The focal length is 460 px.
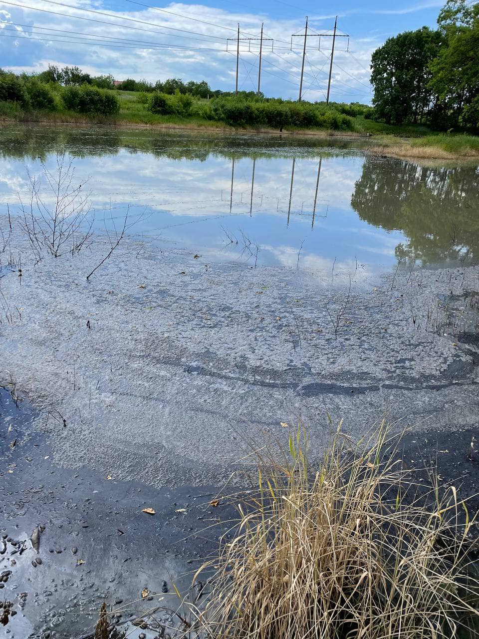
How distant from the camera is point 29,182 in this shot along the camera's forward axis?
37.9 ft

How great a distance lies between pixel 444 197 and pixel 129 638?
46.0 ft

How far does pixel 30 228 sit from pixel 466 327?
7.08 m

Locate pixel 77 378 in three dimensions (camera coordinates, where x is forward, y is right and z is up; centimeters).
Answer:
(388, -137, -50)

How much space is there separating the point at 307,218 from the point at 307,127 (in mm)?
43587

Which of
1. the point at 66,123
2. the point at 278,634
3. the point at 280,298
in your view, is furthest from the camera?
the point at 66,123

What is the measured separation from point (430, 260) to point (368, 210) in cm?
440

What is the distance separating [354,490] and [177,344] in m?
2.69

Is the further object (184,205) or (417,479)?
(184,205)

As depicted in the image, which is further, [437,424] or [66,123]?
[66,123]

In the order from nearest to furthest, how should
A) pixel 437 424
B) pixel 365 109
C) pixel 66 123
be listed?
pixel 437 424
pixel 66 123
pixel 365 109

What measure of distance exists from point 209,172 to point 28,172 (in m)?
5.74

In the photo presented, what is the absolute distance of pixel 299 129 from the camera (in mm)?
48688

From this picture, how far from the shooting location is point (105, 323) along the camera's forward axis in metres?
4.88

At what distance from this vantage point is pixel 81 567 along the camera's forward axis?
2244mm

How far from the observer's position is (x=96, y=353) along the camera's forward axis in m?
4.29

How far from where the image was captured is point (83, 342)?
4.47 metres

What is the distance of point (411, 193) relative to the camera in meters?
13.7

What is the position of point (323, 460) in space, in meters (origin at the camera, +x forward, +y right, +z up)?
(3.08, 0.56, -0.95)

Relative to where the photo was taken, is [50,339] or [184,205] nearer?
[50,339]

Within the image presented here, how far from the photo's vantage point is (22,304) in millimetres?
5188

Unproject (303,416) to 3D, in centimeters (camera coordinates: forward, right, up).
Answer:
(357, 50, -75)

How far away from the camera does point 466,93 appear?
146 feet
